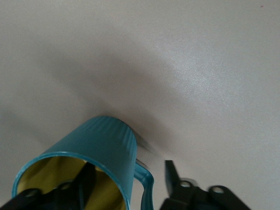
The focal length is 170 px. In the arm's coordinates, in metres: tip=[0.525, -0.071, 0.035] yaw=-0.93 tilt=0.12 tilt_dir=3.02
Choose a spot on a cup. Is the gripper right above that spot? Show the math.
Cup: pixel (94, 162)
Where the gripper would land: (131, 161)
Offset right in the picture: about -0.014 m
Offset up in the picture: about 0.036 m
Picture right, in the arm's axes = (cos(yaw), sin(yaw)) = (cos(-0.93), sin(-0.93)) = (0.598, -0.802)
Picture up, in the arm's axes = (-sin(yaw), cos(yaw)) = (0.802, 0.598)
Move = offset right * picture right + offset up * picture up = -0.014 * (0.598, -0.802) + 0.036 * (0.802, 0.598) = (0.020, 0.033) m
Goal = tip + move = (0.525, -0.071) + (0.020, 0.033) = (0.545, -0.038) m
Distance to move = sqrt(0.020^2 + 0.033^2) = 0.039 m
Lined up (within 0.02 m)? 0.039 >= 0.02, so no
